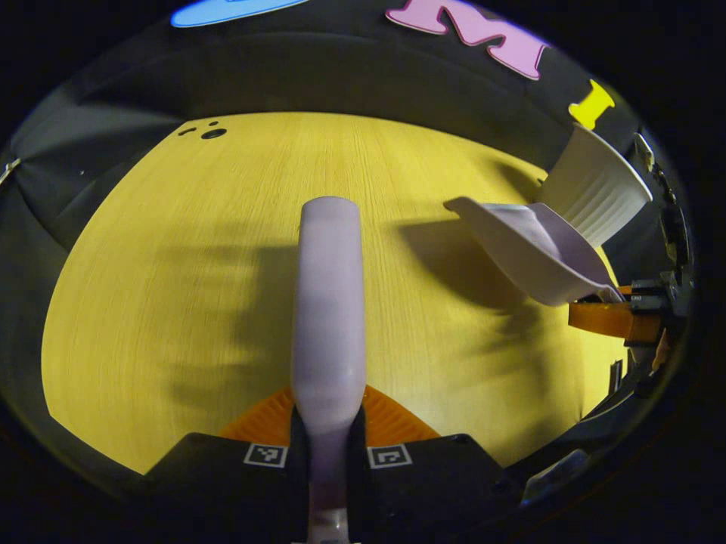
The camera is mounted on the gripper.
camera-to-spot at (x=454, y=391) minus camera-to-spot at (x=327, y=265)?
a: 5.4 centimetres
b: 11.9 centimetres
a
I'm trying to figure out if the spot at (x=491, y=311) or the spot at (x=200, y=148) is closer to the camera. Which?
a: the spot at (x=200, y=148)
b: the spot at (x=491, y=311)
b
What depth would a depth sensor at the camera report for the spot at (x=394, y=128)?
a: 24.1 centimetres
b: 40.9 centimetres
b
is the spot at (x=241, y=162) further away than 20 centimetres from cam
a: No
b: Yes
b
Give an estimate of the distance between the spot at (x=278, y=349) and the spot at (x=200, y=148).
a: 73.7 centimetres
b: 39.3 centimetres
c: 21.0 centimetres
b
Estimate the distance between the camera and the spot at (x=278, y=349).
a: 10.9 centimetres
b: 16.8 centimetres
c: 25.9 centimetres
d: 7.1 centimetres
b
